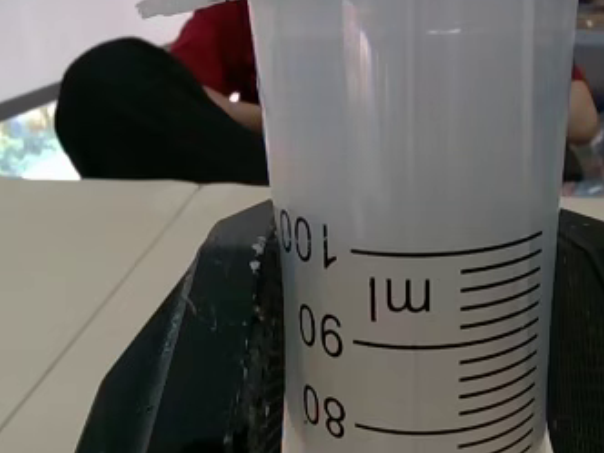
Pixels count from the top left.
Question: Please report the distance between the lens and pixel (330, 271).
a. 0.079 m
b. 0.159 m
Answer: a. 0.079 m

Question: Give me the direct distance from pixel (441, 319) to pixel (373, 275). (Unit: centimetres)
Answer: 0.9 cm

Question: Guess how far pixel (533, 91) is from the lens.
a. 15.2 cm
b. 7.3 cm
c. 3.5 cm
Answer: b. 7.3 cm

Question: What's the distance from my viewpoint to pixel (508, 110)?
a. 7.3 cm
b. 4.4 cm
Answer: a. 7.3 cm

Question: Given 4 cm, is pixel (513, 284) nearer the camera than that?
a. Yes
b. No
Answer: b. No

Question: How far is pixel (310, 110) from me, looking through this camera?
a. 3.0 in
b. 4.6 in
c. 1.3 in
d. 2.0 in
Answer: a. 3.0 in

